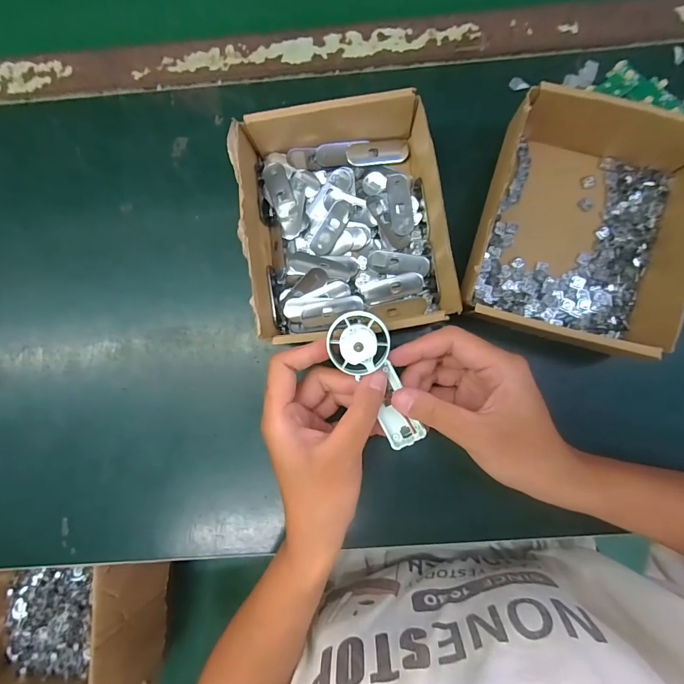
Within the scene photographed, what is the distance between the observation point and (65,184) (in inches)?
13.20

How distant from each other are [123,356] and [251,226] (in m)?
0.16

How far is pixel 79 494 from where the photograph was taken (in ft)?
1.07

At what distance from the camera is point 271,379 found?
0.802ft

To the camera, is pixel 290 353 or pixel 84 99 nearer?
pixel 290 353

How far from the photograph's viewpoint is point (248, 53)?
33.2 centimetres

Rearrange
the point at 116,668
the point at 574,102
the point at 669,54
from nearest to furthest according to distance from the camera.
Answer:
the point at 574,102
the point at 669,54
the point at 116,668

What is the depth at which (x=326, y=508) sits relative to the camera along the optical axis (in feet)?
0.76

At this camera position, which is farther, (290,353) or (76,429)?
(76,429)

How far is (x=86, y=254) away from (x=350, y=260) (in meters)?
0.23

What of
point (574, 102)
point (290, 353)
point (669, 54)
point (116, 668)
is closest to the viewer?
point (290, 353)

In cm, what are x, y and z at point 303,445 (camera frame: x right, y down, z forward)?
(-2.3, 6.3, 23.4)

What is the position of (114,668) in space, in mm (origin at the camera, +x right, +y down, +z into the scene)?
(-433, 622, 737)

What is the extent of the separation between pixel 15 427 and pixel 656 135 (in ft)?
1.83

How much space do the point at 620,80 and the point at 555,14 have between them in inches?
3.05

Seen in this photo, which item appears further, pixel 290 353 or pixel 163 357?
pixel 163 357

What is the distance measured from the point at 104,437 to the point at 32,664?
107.8cm

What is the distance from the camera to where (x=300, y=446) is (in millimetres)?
233

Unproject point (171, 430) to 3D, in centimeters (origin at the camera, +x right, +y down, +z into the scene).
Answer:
(-14.5, 7.5, 32.8)

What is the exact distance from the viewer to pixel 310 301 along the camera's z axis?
0.31 metres

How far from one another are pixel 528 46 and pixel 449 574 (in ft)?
1.47

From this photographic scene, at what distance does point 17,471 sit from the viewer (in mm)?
322

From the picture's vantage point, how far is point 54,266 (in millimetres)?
331
